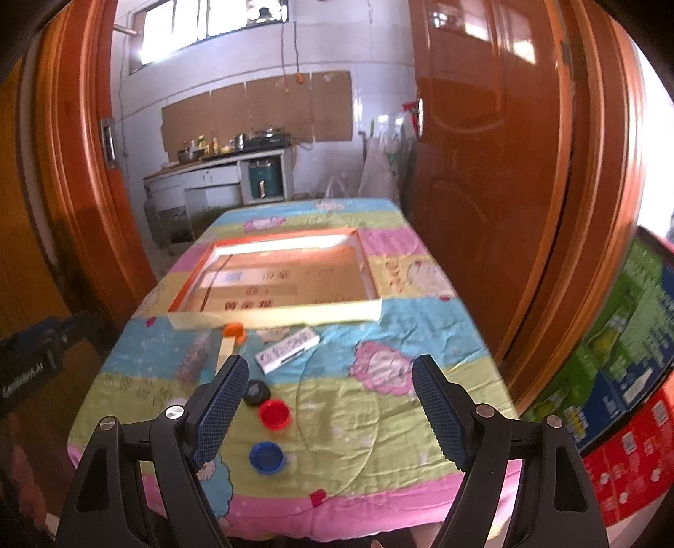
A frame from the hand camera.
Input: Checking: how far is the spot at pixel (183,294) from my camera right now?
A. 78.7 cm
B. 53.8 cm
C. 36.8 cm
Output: C
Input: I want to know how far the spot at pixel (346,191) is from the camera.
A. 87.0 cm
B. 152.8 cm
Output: B
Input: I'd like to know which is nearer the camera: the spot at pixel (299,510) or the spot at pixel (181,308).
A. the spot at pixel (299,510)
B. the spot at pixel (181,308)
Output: A
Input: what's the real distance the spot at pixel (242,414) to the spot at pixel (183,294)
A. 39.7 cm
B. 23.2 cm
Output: B
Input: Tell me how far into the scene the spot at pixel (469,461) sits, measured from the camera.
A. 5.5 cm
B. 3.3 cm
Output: A
